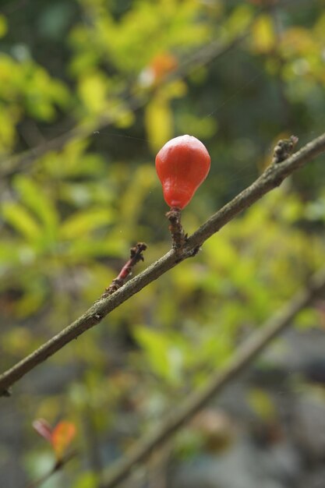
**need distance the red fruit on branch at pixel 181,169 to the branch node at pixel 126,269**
approximately 0.031 m

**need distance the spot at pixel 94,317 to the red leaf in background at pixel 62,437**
approximately 0.092 m

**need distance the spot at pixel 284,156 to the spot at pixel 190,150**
approximately 0.026 m

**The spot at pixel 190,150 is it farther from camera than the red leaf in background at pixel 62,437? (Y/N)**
N

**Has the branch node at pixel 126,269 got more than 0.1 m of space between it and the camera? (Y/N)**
Y

